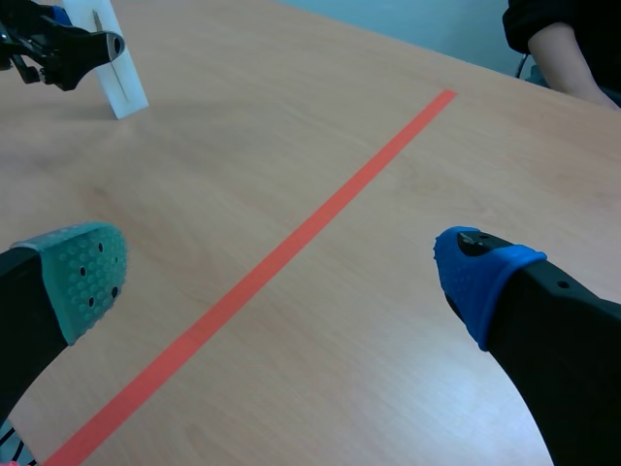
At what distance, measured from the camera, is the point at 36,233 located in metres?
0.388

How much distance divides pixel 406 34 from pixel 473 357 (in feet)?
3.137

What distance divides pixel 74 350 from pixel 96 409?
0.186 feet

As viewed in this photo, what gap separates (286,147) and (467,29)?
2.534 ft

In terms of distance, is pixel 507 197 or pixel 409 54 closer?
pixel 507 197

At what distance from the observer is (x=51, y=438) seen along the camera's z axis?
26.8 cm

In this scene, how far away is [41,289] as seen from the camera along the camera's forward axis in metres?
0.086

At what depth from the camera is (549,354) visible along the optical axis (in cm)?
7.4

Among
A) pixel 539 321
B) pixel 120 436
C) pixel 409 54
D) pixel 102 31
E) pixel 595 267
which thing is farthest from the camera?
pixel 409 54

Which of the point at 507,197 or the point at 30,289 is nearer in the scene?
the point at 30,289

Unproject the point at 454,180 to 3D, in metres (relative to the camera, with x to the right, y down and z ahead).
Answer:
(0.155, -0.058, 0.425)

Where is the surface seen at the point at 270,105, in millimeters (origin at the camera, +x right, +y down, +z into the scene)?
(-64, -174, 523)

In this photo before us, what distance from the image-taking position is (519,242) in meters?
0.371

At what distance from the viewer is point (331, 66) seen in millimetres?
585

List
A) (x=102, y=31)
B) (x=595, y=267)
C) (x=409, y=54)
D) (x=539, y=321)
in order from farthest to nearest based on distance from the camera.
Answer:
1. (x=409, y=54)
2. (x=102, y=31)
3. (x=595, y=267)
4. (x=539, y=321)

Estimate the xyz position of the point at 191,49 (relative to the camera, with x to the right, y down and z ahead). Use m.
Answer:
(-0.209, -0.303, 0.629)

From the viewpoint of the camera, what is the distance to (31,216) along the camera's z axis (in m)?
0.402

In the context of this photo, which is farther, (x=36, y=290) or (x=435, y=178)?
(x=435, y=178)

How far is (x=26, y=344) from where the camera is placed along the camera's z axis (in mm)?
84

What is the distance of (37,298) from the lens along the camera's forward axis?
8.5 cm

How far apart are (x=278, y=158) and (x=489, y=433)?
0.340m

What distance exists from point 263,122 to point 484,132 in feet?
0.930

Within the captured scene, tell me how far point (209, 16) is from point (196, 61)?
170 millimetres
